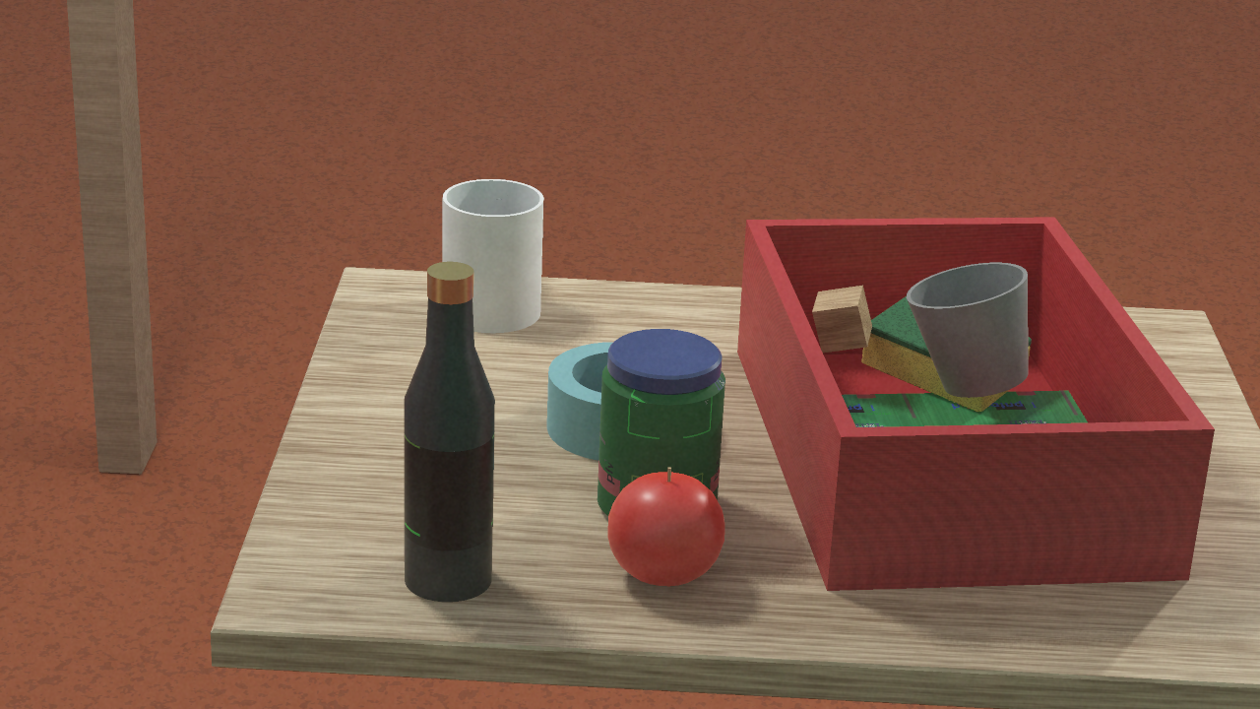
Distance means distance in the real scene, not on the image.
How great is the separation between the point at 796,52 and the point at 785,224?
315.9cm

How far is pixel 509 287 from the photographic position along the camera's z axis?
6.278 ft

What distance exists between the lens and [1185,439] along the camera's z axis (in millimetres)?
1557

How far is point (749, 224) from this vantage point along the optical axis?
6.084ft

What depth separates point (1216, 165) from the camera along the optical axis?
14.531ft

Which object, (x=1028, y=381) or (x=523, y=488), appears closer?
(x=523, y=488)

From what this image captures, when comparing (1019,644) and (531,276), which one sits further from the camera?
(531,276)

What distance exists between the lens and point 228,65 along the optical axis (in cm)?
472.7

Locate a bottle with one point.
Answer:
(449,450)

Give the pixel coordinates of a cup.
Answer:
[976,331]

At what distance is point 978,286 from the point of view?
5.591 feet

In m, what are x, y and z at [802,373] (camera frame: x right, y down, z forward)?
(0.125, 0.014, 1.646)

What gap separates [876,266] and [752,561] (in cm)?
36.9

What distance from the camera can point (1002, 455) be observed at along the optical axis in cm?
154.5

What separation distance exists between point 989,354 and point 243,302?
87.17 inches

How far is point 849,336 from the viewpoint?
1734mm

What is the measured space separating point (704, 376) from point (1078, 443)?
26.0cm

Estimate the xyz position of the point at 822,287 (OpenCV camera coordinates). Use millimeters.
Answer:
(159, -56, 1883)

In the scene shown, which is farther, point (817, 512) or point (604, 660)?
point (817, 512)
